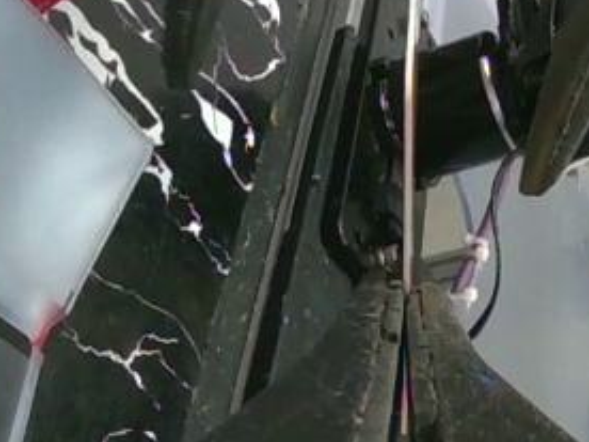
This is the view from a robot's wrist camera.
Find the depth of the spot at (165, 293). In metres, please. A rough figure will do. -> approx. 0.29 metres
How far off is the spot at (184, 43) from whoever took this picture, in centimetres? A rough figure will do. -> approx. 17 centimetres
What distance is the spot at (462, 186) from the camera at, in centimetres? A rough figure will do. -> approx. 54 centimetres
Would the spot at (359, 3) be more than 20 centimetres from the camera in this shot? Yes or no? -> yes
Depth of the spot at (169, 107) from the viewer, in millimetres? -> approx. 314 millimetres
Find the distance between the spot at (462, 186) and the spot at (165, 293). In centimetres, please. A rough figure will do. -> approx. 29 centimetres
